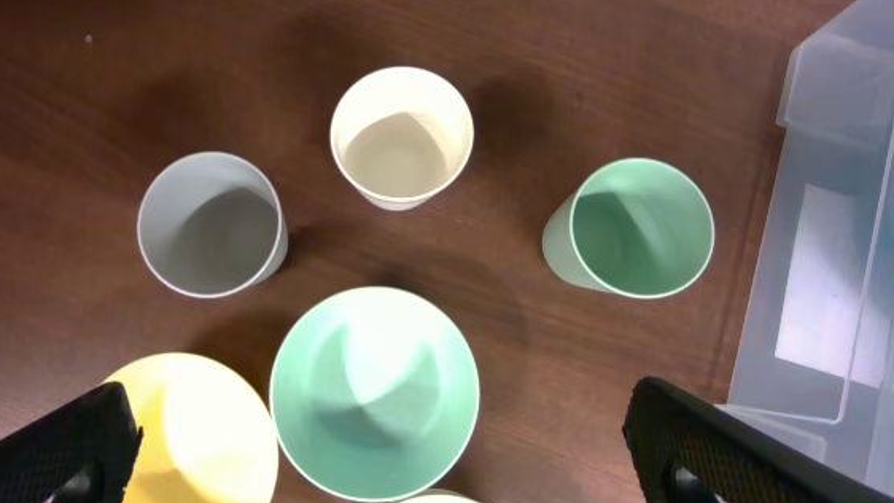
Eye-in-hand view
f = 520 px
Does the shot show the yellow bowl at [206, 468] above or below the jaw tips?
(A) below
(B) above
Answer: (A)
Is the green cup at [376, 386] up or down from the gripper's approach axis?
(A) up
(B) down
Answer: (B)
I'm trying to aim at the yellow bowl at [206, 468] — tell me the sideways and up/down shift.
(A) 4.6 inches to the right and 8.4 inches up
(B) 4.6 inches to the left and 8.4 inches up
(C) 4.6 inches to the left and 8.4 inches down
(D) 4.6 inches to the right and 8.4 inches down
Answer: (C)
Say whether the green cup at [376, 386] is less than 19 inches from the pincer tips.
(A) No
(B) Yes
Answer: (B)
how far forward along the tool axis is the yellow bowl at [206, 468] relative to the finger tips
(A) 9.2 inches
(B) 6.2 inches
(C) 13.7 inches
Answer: (B)
